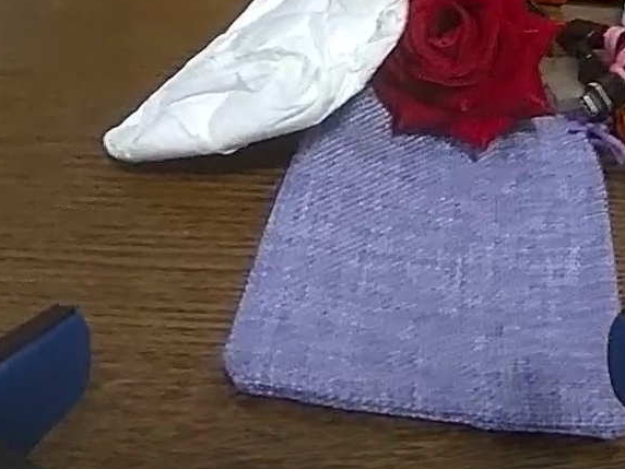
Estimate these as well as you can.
### Give the pixel coordinates of a crumpled white tissue. Answer "n/a" if you can't see it.
column 270, row 71

